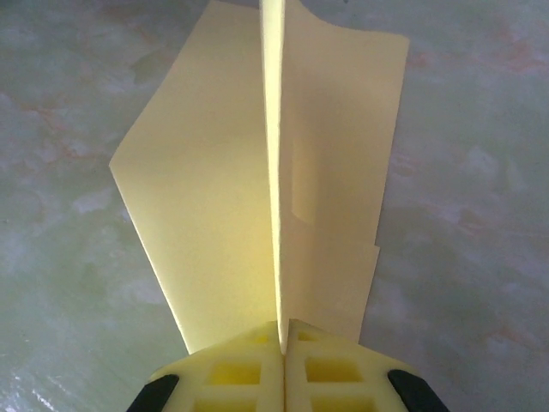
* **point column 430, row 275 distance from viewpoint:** 111 mm
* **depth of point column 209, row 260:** 110 mm
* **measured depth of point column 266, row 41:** 152 mm
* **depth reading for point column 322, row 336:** 80 mm
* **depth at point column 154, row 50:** 148 mm
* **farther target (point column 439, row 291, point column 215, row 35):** point column 215, row 35
